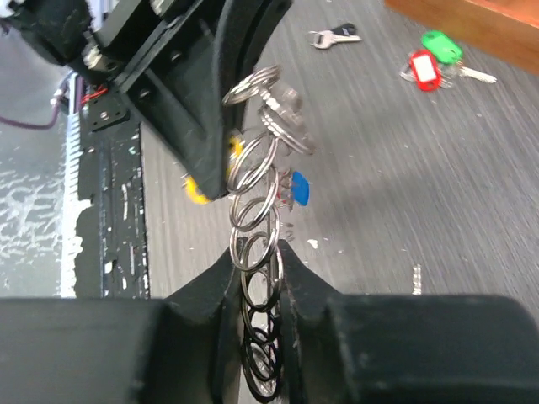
- Where along the depth axis is the green tag, counting from the camera? Report lengths in m. Answer in JSON.
- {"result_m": 0.335}
- Distance of the bare silver key at (466,71) from the lens? Report lengths in m. Answer in JSON.
- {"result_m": 0.324}
- Give me the width of the green tag, please. Report lengths in m. Answer in JSON.
- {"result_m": 0.024}
